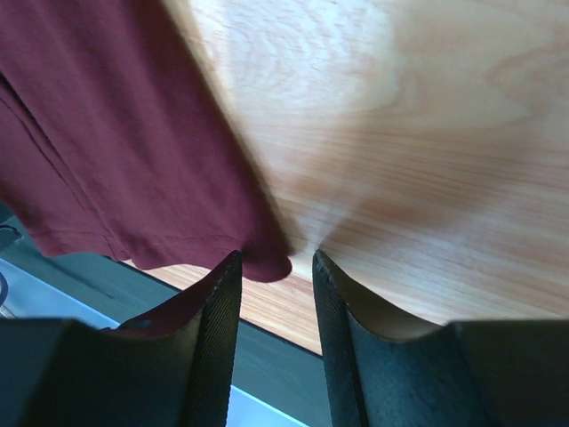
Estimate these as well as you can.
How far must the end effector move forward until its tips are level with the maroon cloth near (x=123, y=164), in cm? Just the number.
3.5
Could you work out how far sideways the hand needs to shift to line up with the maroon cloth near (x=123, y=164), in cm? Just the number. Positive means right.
-7.0
